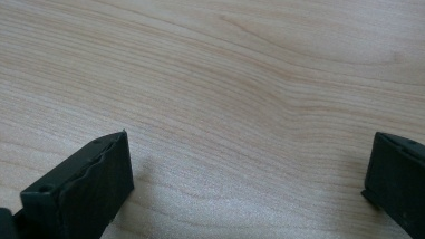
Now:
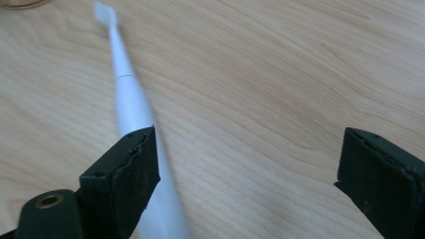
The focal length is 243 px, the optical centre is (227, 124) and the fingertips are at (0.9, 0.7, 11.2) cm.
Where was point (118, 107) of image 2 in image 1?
out of view
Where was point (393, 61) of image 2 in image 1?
[327, 19]
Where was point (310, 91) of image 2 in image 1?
[211, 93]
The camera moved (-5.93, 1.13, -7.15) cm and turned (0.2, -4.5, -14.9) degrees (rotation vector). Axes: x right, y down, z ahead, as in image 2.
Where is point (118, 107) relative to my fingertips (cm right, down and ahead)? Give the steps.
Same point in image 1: out of view, so can't triangulate
Estimated depth ≈ 15.4 cm
Right of the camera = (x − centre x) × depth ÷ focal length = (118 − 227) × 15.4 ÷ 243 = -6.9 cm
Down from the camera = (y − centre y) × depth ÷ focal length = (107 − 124) × 15.4 ÷ 243 = -1.1 cm
Offset = (right, down, depth) − fingertips = (-6.9, -1.1, 15.4) − (0.9, 0.7, 11.2) = (-7.8, -1.8, 4.2) cm
Between the fingers? no
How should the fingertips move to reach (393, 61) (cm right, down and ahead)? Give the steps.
Same point in image 1: (327, 19)
Lens distortion: small
With the camera's turn undone = (327, 19) rotated by (-0.2, 4.5, 14.9) degrees = (375, 49)
Disparity in x = 375 − 393 = -18 px
Pixels from centre = 375 − 227 = 148 px
Depth = (focal length × move right − pixels from centre × move ahead) ÷ disparity = (243 × (-5.93) − 148 × (-7.15)) ÷ (-18) = (-1440.99 − (-1058.2)) ÷ (-18) = -382.79 ÷ (-18) = 21.3 cm
Right of the camera ≈ 14.7 cm
Down from the camera ≈ -5.6 cm
Offset = (right, down, depth) − fingertips = (14.7, -5.6, 21.3) − (0.9, 0.7, 11.2) = (13.8, -6.3, 10.1) cm
Between the fingers? no
